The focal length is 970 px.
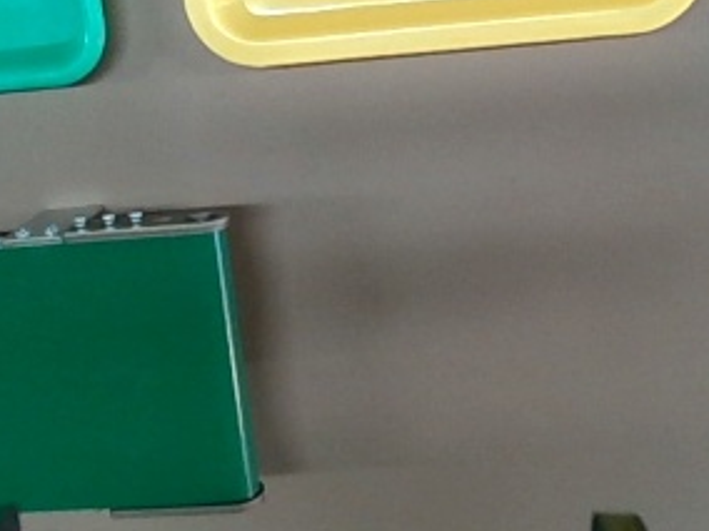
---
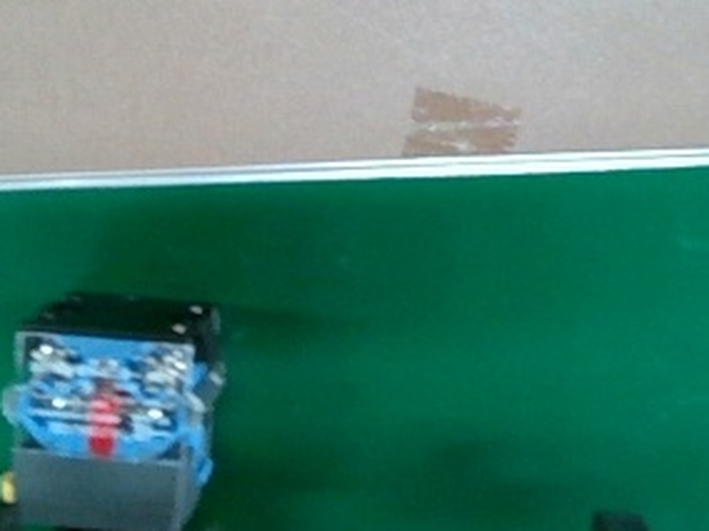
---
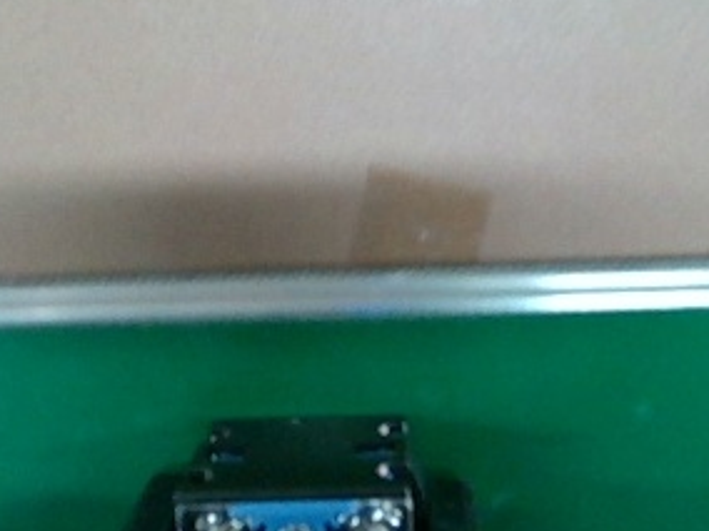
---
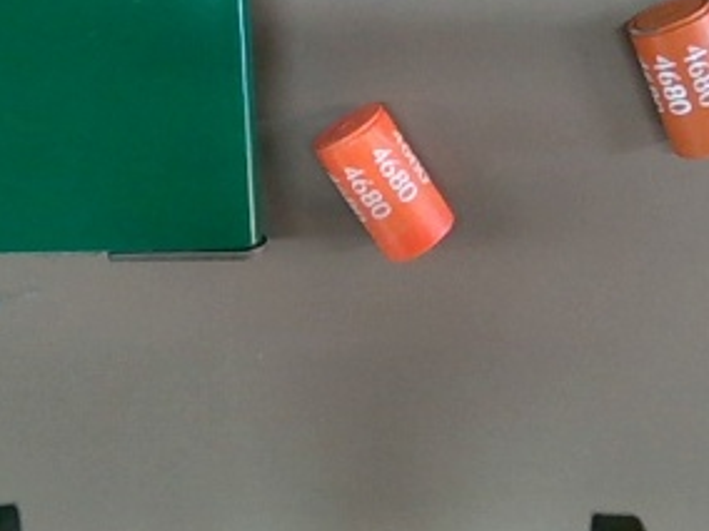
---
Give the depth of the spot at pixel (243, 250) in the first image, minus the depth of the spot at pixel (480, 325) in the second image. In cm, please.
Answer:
35.5cm
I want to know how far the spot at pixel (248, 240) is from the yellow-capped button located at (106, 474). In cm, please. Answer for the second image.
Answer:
5.4cm
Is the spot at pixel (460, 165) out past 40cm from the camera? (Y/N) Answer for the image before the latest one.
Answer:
N
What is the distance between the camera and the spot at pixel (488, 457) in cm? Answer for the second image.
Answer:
20.9cm
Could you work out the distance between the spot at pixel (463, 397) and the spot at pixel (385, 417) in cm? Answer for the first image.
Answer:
4.8cm
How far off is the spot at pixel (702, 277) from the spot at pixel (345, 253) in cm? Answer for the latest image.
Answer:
22.1cm
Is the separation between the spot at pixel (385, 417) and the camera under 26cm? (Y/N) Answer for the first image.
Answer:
N
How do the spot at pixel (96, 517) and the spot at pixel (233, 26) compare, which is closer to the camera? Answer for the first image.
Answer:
the spot at pixel (233, 26)
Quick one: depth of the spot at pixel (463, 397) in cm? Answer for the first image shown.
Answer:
57.6cm
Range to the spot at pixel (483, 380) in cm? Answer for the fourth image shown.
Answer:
62.7cm
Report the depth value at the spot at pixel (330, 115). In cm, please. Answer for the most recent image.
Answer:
55.3cm
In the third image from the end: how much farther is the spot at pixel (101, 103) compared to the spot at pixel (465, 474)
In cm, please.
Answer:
6.1cm
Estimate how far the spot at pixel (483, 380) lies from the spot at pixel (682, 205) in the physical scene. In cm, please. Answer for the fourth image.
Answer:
16.7cm
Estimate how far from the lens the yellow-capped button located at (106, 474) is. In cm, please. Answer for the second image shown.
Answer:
17.8cm
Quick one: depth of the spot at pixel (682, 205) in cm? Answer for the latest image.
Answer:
57.4cm
